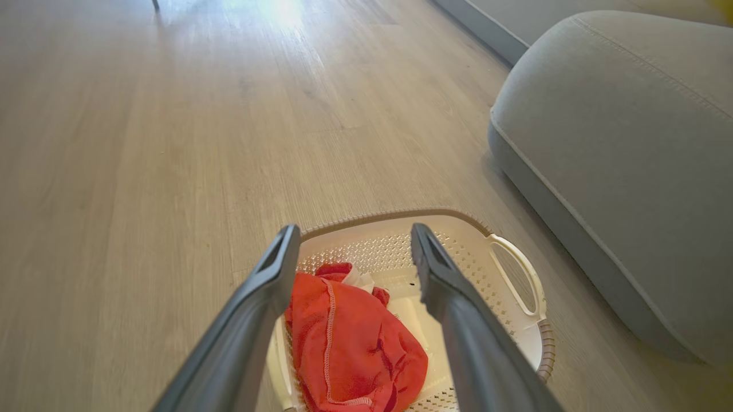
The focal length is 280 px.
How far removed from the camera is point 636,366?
440mm

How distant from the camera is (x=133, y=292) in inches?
16.25

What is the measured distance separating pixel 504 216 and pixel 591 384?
0.315 meters

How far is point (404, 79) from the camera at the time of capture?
877mm

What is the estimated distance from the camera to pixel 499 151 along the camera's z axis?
60.6 cm

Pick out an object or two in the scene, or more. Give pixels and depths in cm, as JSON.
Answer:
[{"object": "basket", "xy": [457, 246], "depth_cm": 41.0}, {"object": "clothing", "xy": [349, 344], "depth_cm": 32.7}, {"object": "seat", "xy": [618, 143], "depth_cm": 38.8}]

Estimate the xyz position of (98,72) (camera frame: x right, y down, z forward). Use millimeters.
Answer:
(-692, -324, 700)

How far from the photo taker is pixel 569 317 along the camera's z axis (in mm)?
478

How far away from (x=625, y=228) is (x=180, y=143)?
32.36 inches

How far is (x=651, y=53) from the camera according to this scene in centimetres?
36.3

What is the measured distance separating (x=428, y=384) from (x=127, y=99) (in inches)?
34.25

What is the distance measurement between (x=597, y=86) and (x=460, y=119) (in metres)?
0.401

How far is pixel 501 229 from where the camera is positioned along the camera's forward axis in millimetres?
576

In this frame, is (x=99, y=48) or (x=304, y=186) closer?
(x=304, y=186)

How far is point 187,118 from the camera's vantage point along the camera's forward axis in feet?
2.130

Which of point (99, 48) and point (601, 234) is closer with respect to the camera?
point (601, 234)

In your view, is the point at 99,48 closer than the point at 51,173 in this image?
No

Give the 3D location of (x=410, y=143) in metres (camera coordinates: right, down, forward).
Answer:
(0.117, -0.133, 0.700)
